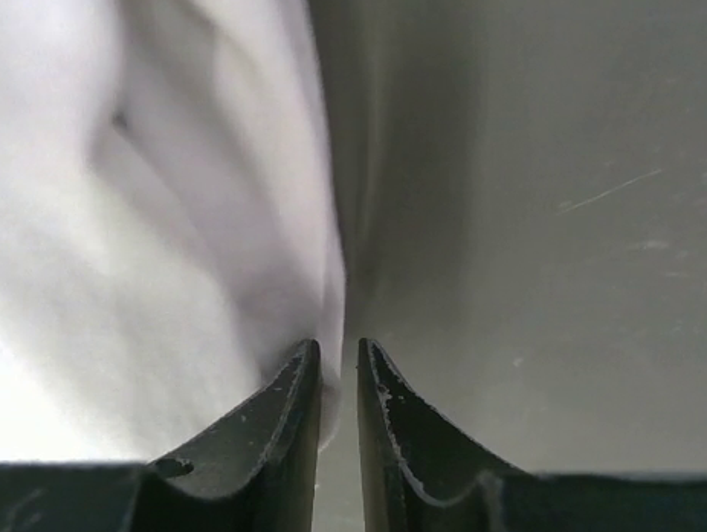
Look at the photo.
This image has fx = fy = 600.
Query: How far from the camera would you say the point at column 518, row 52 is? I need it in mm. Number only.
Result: 129
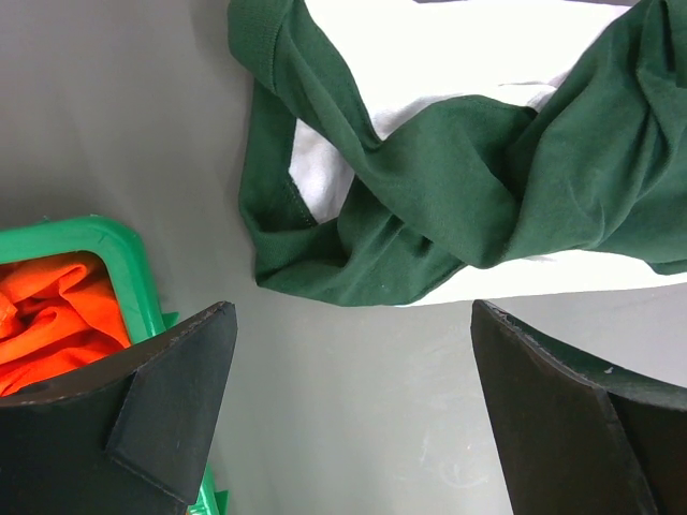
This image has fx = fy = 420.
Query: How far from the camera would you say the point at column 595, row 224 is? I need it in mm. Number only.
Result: 199
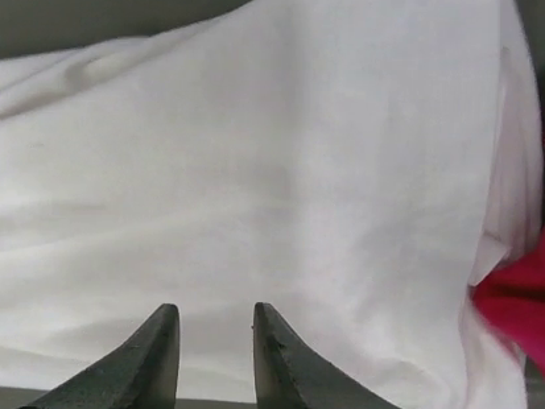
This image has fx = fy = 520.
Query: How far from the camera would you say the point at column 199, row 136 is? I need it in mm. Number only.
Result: 204
